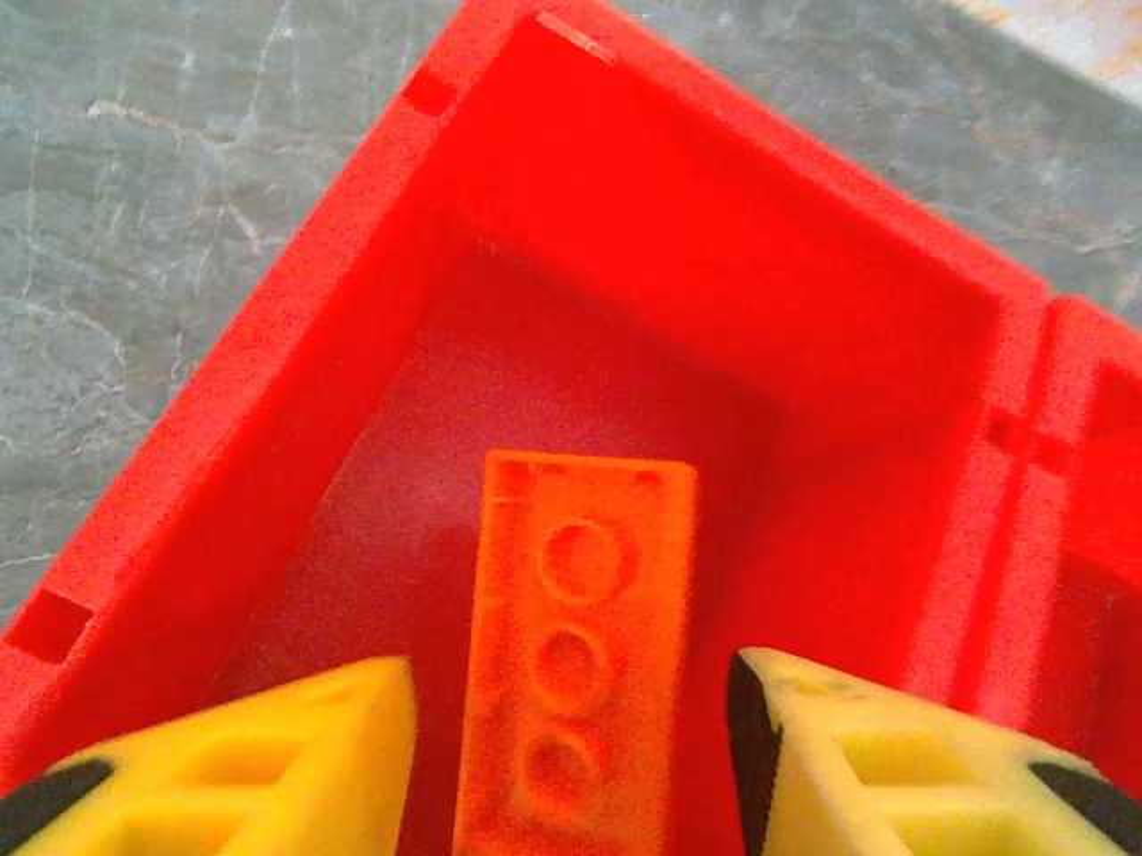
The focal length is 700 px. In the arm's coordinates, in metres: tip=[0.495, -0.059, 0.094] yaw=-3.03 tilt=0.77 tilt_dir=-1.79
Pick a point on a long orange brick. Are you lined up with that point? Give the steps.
Long orange brick: at (575, 660)
Where the gripper would land if lowered straight down: (552, 683)
Offset right in the image ≈ 0.003 m
Offset up in the image ≈ 0.003 m
Image right, in the arm's axes = (cos(yaw), sin(yaw)) = (cos(-3.03), sin(-3.03)) = (-0.994, -0.111)
Image up, in the arm's axes = (-sin(yaw), cos(yaw)) = (0.111, -0.994)
Move = offset right × image right + offset up × image up = 0.003 × (-0.994, -0.111) + 0.003 × (0.111, -0.994) = (-0.003, -0.003) m
Goal = tip + move = (0.495, -0.059) + (-0.003, -0.003) = (0.492, -0.062) m
Length of the move = √((-0.003)² + (-0.003)²) = 0.004 m
Lined up (within 0.02 m)? 0.004 < 0.02, so yes
